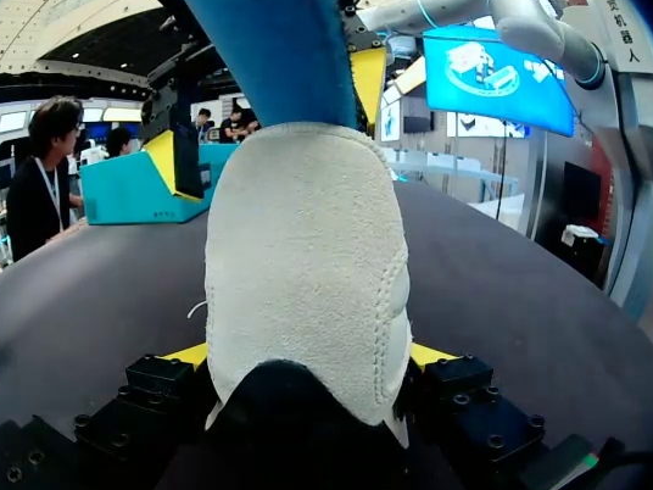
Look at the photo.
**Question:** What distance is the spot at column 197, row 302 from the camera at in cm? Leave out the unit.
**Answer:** 19.7

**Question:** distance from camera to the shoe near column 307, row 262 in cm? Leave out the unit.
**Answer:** 6.8

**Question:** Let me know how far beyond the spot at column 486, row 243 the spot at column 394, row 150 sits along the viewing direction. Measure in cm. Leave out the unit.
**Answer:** 183.0

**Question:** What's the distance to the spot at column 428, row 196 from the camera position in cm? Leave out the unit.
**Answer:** 69.5

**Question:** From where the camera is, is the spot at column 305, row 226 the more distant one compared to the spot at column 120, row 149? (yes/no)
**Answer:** no

